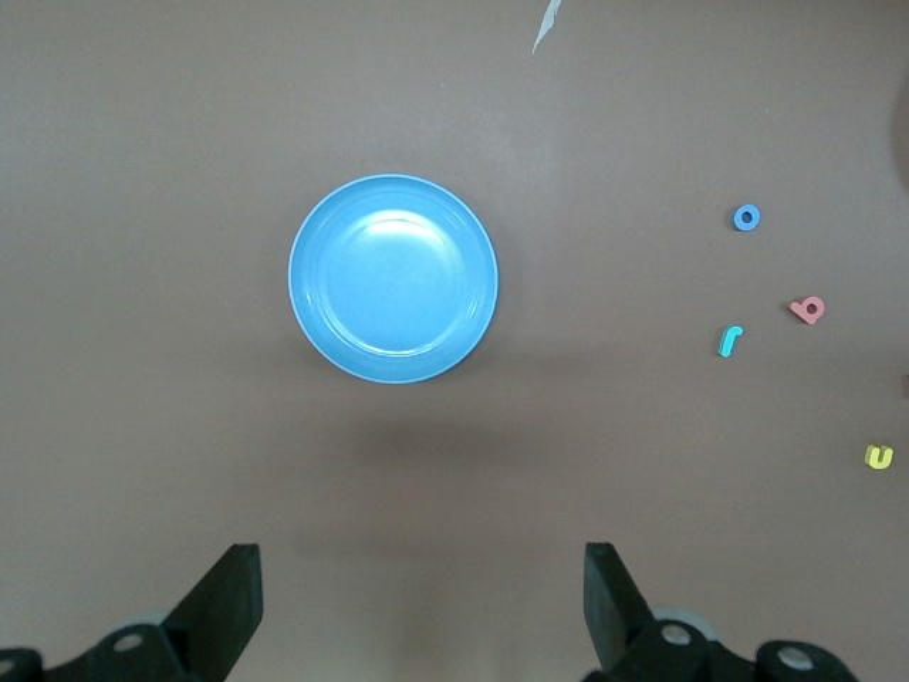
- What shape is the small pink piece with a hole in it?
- A heart
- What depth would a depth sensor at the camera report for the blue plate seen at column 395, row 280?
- about 534 mm
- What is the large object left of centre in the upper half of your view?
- A blue plate
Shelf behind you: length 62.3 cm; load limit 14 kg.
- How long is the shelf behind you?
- The shelf behind me is 62.3 cm long.
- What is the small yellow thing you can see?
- It looks like a small yellow letter U.
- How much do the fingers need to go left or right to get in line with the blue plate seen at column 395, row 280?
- left 52 mm
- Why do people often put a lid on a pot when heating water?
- A lid keeps heat in, so the water boils sooner.
